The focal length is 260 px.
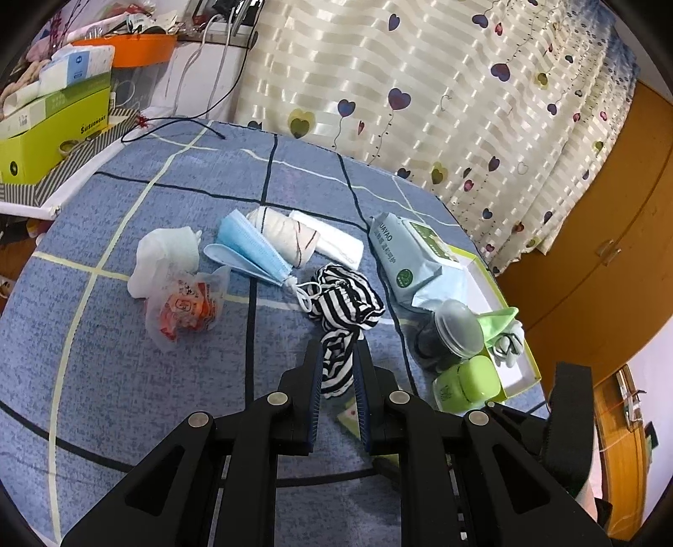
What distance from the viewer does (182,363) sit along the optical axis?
16.7 centimetres

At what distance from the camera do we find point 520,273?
3.258ft

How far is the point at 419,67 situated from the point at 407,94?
9.5 cm

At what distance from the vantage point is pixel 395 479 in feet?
0.51

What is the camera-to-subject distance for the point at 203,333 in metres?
0.19

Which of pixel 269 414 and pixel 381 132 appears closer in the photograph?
pixel 269 414

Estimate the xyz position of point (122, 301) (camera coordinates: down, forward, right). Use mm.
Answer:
(17, 168, -183)

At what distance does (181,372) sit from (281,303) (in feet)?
0.38

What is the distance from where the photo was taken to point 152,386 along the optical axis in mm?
143

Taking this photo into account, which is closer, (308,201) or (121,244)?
(121,244)

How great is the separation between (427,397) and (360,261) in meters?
0.18

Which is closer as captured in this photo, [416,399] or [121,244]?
[416,399]

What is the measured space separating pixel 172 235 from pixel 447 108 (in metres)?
0.74

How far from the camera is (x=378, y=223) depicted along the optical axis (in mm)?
371

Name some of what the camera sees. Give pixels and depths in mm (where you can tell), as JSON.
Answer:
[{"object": "white crumpled wad", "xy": [163, 253]}, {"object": "black-and-white striped cloth", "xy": [345, 303], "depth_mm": 230}, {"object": "side shelf", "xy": [86, 155]}]

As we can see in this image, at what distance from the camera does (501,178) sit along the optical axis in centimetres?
80.1

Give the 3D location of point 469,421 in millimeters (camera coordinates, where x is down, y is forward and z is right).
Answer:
(41, 61, 40)

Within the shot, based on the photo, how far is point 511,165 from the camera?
0.74m
